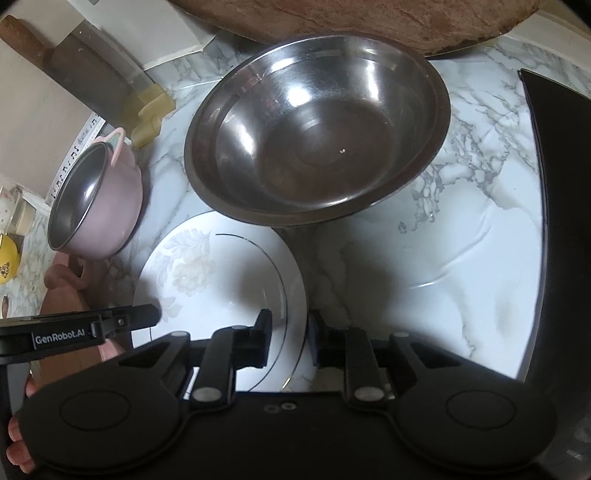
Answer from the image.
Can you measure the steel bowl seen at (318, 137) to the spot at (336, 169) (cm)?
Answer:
3.8 cm.
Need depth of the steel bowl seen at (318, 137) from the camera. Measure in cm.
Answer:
20.9 cm.
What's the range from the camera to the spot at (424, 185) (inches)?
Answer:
6.8 in.
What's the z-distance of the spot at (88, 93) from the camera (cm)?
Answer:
24.8 cm.
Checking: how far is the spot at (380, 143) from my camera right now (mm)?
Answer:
185 mm.
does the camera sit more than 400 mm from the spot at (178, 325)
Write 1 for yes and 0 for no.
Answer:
0
